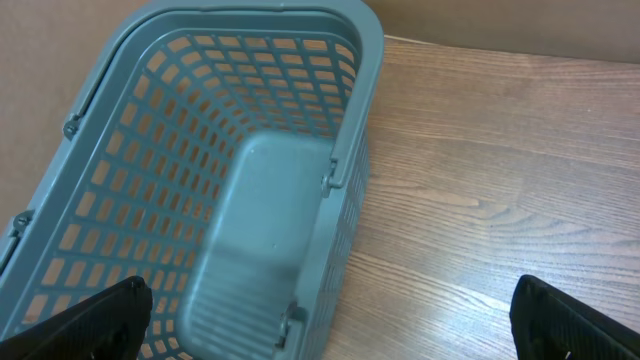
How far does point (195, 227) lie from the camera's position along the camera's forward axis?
19.90 inches

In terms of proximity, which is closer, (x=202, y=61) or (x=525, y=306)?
(x=525, y=306)

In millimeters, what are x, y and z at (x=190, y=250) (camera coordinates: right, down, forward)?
(-205, 109, 505)

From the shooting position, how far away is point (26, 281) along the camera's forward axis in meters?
0.295

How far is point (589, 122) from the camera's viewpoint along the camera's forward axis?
0.452m

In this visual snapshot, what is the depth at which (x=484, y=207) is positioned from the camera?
45.5cm

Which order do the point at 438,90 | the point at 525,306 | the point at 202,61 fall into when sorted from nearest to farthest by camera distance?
the point at 525,306 < the point at 202,61 < the point at 438,90

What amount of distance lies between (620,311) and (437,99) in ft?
1.185

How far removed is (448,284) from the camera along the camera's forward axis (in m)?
0.437

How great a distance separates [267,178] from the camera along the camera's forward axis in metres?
0.545

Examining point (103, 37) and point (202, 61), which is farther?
point (103, 37)

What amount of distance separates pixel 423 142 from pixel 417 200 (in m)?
0.095

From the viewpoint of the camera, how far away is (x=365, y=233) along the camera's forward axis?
1.606 feet

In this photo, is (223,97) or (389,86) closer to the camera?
(223,97)

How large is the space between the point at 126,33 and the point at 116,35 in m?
0.012

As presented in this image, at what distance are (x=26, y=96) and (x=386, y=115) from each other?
48.1 cm

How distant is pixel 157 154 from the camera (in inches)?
16.10

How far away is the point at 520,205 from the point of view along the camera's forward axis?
17.44 inches

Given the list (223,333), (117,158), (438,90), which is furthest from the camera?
(438,90)

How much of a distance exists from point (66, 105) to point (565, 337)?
1.731 ft

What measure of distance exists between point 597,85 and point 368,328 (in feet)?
1.571

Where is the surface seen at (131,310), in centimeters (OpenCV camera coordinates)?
(-4.1, 2.8, 7.0)

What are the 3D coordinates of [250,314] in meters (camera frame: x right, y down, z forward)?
(-0.106, 0.199, 0.481)
